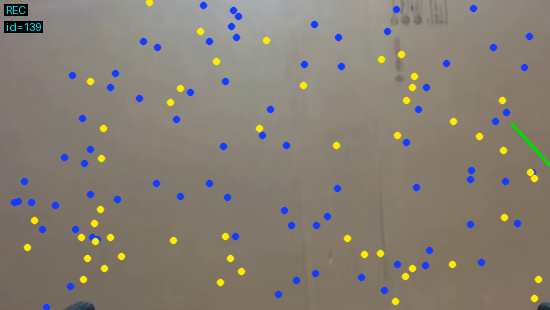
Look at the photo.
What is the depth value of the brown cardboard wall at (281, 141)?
65.8 cm
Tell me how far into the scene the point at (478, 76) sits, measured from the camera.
71.8 cm
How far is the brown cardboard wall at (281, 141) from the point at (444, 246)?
34.5 cm
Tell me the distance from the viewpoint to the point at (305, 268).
65.8 cm
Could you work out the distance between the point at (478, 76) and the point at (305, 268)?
45.9 cm
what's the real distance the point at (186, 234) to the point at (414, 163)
39.4 cm
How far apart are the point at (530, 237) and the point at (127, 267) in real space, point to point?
71.0 cm
